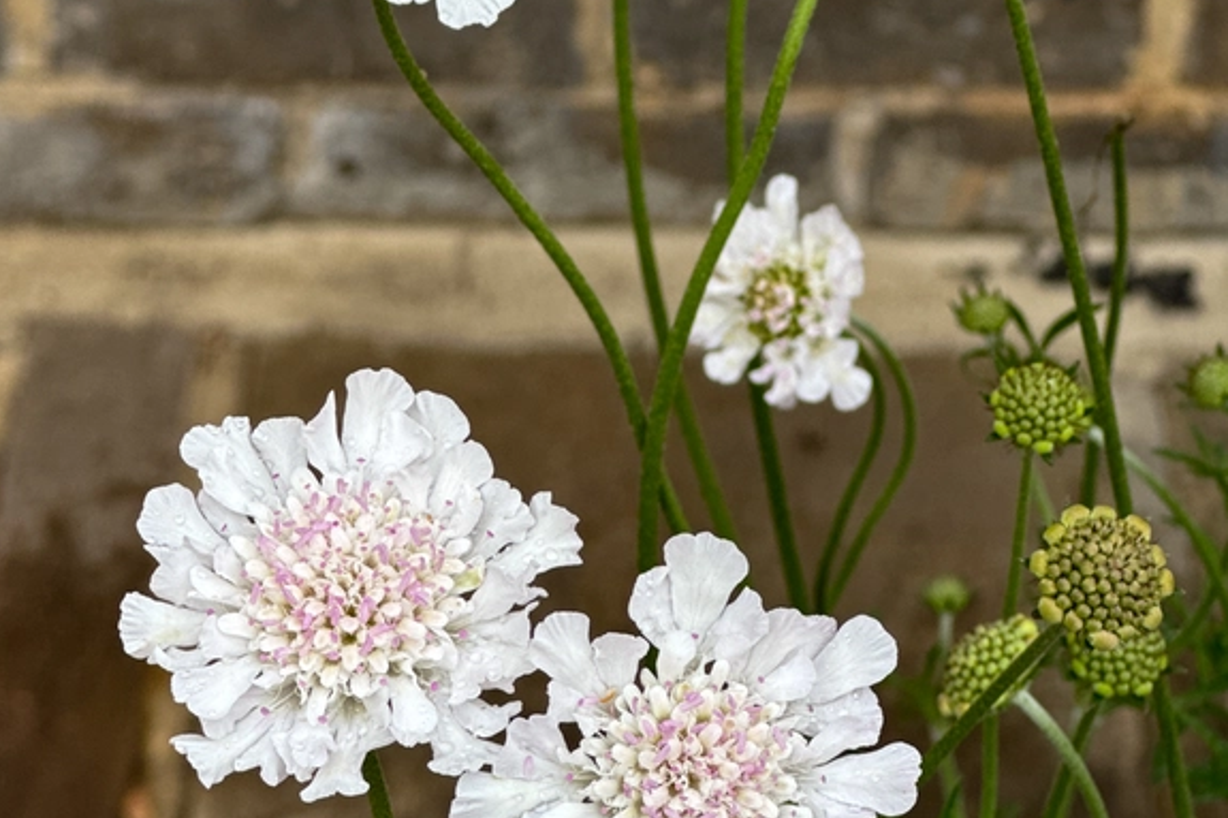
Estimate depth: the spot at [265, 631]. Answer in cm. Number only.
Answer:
29.1
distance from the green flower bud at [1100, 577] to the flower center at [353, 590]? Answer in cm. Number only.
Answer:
8.9
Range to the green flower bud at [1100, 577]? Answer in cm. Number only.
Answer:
28.4
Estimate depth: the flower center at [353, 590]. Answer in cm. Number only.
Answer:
28.9
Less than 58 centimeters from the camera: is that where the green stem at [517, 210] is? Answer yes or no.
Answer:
Yes
